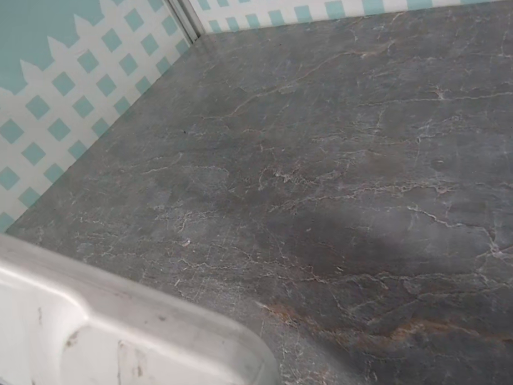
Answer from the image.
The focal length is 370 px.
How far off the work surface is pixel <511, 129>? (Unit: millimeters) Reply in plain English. It's 0 millimeters up.
